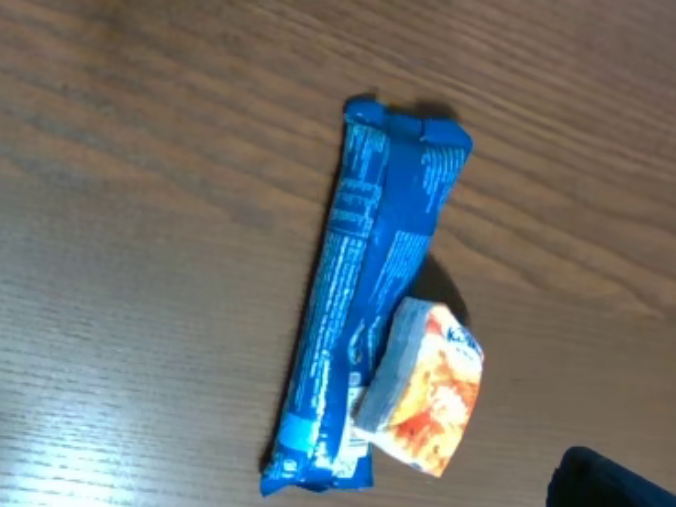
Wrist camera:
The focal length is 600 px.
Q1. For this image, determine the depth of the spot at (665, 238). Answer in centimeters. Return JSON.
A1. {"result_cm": 38.3}

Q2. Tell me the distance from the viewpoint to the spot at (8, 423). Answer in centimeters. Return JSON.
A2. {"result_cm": 25.3}

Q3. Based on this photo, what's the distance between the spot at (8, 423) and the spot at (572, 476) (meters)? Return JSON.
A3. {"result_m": 0.250}

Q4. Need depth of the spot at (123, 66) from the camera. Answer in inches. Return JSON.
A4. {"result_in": 9.6}

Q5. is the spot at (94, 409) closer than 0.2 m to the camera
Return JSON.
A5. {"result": false}

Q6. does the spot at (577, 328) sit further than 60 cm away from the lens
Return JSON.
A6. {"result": false}

